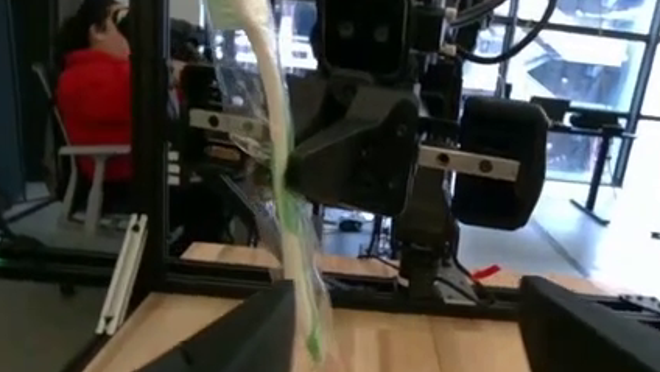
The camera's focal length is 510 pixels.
What depth would a depth sensor at the camera report for the spot at x=494, y=220?
=> About 0.245 metres.
closer one? the spot at x=268, y=371 / the spot at x=640, y=274
=> The spot at x=268, y=371.
Next, the distance between the wrapped toothbrush at x=263, y=128 and the spot at x=36, y=123.
=> About 3.612 metres.
Compare the depth of the wrapped toothbrush at x=263, y=128 and the spot at x=36, y=123. Which is farther?
=> The spot at x=36, y=123.
If you stretched a string from the spot at x=632, y=131 straight to the spot at x=540, y=327, how long would it be?
=> About 4.821 metres.
how far the spot at x=640, y=274 from the spot at x=268, y=371
=> About 3.376 metres.
